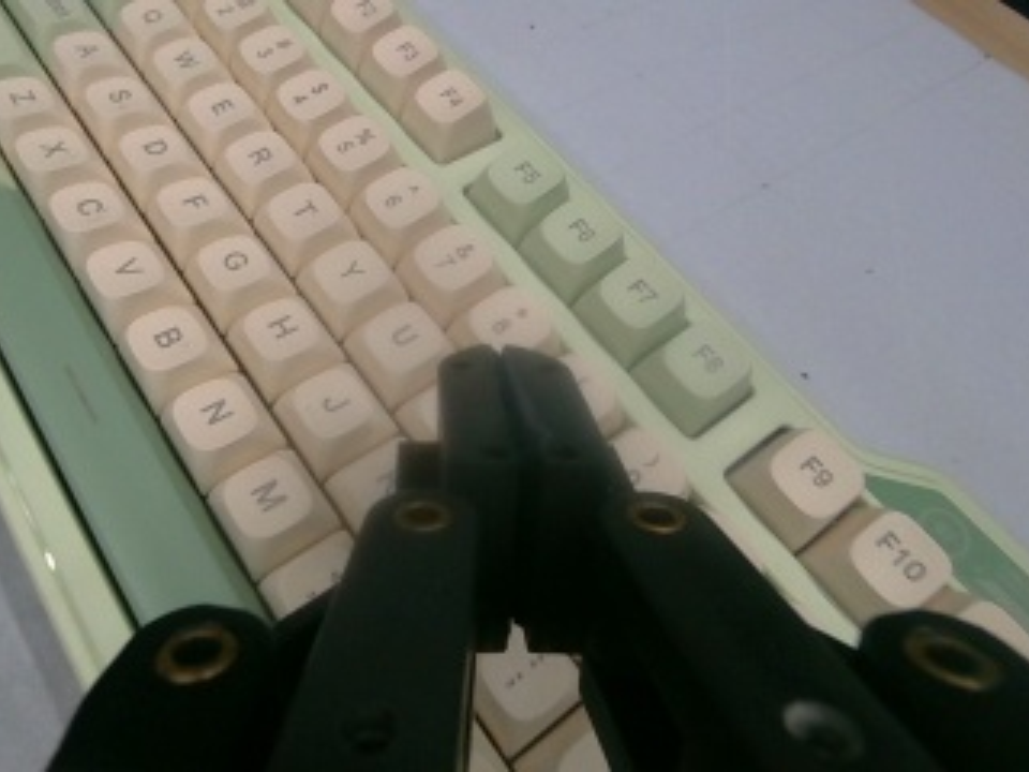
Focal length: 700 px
one of the keys, width
I need it in metres.
0.017 metres
